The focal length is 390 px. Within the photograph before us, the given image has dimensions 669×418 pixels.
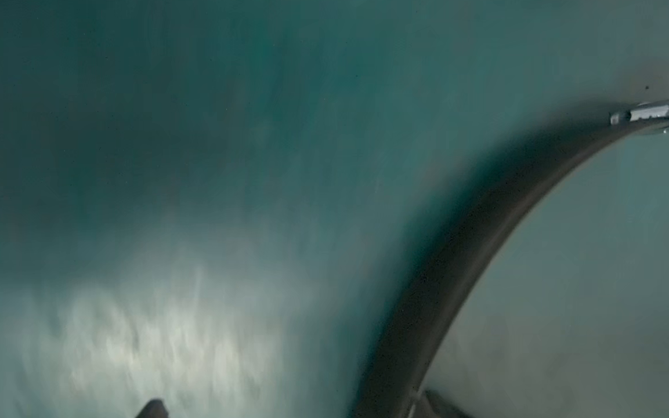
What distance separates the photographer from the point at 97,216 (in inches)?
5.30

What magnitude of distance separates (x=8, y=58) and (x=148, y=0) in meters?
0.051

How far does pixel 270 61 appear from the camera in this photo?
163 mm

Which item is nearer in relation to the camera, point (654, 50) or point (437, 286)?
point (437, 286)

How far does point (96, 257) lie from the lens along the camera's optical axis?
136 millimetres

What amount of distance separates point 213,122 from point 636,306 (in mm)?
377

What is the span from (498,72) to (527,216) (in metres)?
0.079

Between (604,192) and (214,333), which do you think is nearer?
(214,333)

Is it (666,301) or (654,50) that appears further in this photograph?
(666,301)

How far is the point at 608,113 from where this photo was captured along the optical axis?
0.988 feet

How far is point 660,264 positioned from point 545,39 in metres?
0.234

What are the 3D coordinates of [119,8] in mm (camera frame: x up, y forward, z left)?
(67, 130, 78)

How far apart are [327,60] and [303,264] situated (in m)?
0.089

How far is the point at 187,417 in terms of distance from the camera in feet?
0.538

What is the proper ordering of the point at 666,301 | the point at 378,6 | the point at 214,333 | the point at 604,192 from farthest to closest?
1. the point at 666,301
2. the point at 604,192
3. the point at 378,6
4. the point at 214,333

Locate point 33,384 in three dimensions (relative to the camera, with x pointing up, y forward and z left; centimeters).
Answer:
(-6.2, 13.0, 11.2)

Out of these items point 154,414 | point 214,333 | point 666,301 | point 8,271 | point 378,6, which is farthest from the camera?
point 666,301

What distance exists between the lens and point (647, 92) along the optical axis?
323mm

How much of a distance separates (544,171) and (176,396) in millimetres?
240

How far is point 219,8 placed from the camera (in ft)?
0.489

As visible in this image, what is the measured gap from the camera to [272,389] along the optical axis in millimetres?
185

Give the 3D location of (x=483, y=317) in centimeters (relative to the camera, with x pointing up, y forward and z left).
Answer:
(-6.4, 26.1, -9.0)

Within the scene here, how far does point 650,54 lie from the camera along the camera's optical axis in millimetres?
317
